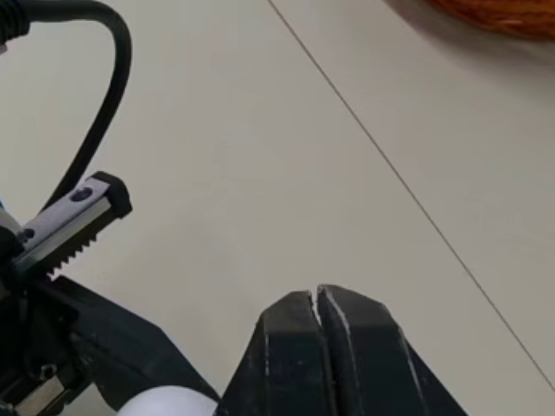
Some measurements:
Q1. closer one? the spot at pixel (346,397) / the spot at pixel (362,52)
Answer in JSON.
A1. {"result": "spot at pixel (346,397)"}

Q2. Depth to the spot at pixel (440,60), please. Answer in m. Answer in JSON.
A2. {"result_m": 0.446}

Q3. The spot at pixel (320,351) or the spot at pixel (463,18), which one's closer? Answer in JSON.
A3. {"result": "spot at pixel (320,351)"}

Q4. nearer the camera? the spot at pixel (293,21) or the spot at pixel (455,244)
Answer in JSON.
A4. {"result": "spot at pixel (455,244)"}

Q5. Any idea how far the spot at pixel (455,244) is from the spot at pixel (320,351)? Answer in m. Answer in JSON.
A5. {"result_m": 0.279}

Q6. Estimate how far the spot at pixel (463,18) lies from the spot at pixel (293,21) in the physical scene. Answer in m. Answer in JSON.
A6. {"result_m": 0.126}

